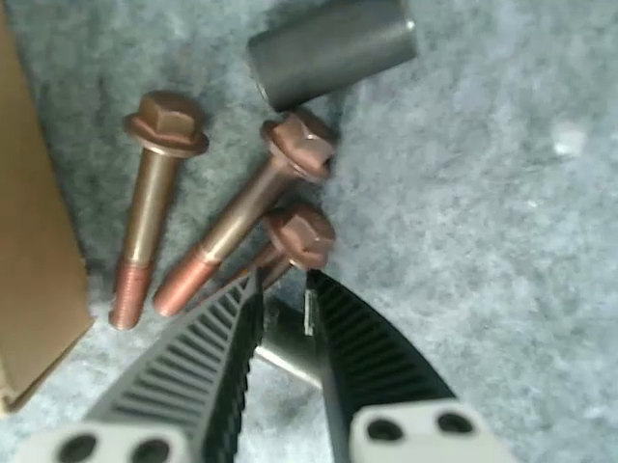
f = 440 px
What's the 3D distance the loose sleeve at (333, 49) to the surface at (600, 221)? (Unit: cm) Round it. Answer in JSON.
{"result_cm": 9}

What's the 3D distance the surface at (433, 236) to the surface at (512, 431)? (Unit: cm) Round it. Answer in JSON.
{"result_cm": 9}

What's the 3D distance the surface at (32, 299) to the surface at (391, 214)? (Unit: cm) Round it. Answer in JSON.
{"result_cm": 11}

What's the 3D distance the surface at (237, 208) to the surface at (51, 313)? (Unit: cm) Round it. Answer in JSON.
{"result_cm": 6}

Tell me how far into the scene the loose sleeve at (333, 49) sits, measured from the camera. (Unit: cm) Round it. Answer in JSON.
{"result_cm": 11}

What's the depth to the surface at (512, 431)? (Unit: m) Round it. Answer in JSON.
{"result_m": 0.16}

